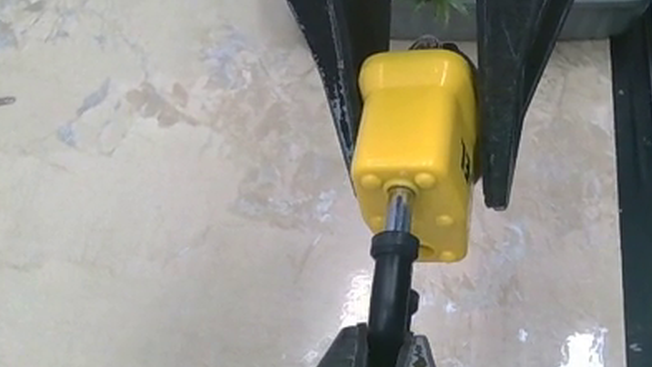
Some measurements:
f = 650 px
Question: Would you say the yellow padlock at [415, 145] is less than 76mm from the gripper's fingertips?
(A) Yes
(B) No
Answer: (A) Yes

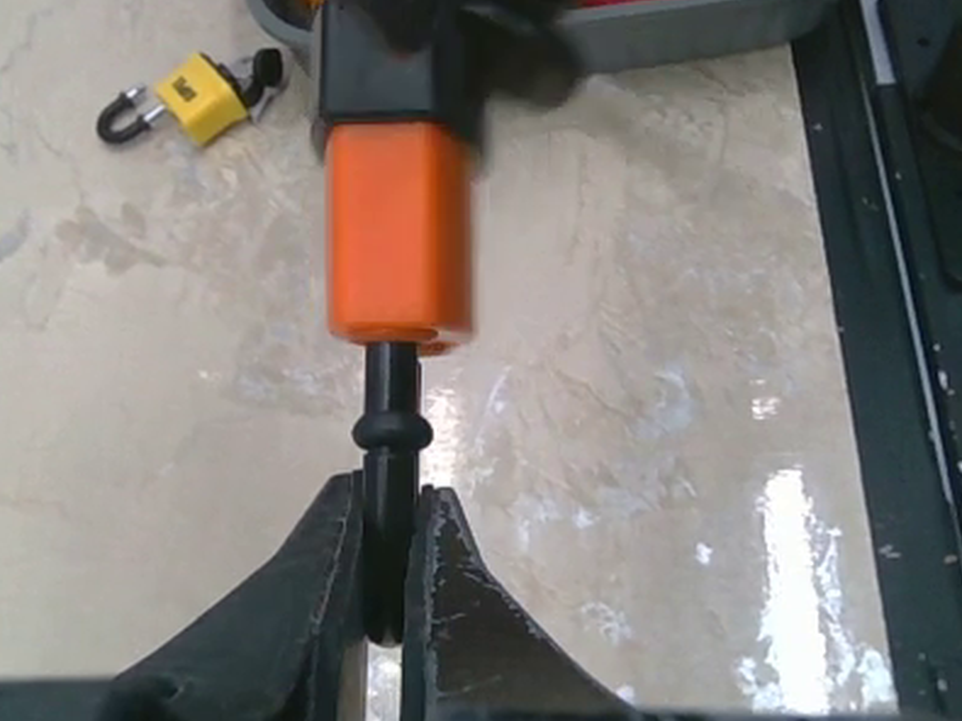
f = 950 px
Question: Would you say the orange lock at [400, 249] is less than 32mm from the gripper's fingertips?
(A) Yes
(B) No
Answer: (B) No

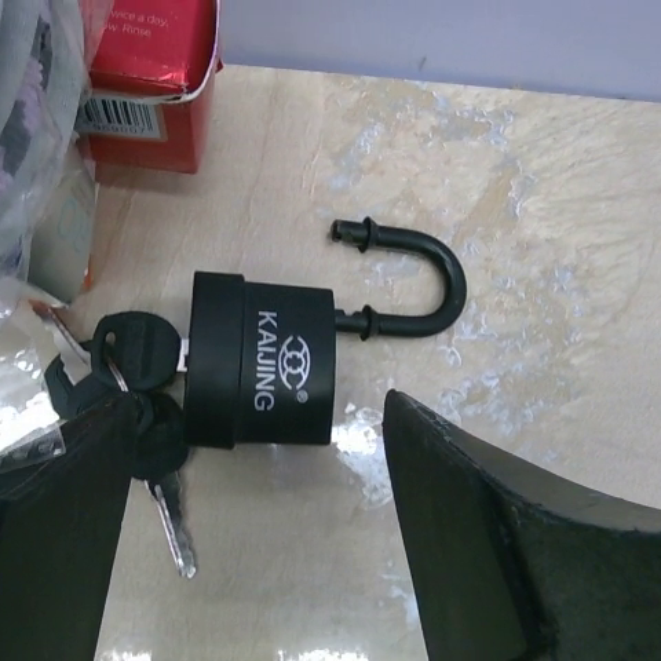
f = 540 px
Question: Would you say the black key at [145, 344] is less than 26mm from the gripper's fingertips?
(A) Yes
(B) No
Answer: (B) No

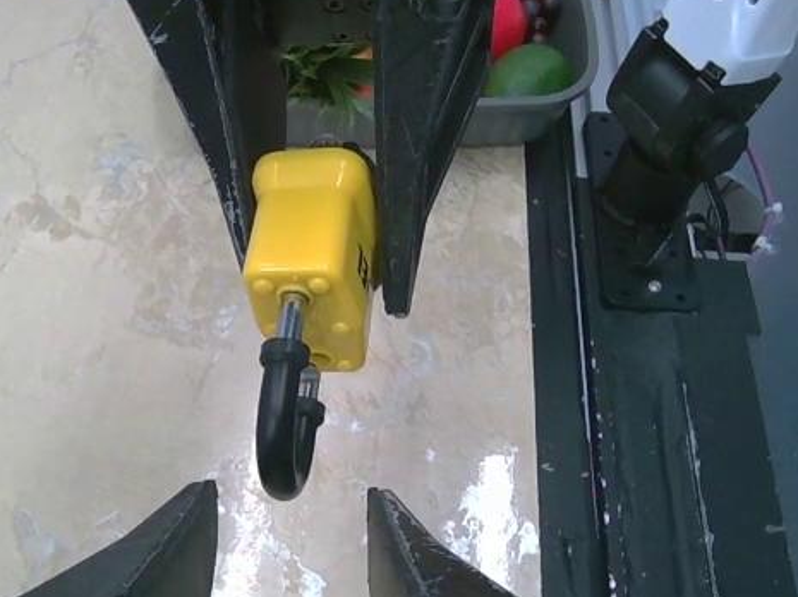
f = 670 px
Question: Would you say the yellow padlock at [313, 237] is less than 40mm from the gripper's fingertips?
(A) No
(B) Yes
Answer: (A) No

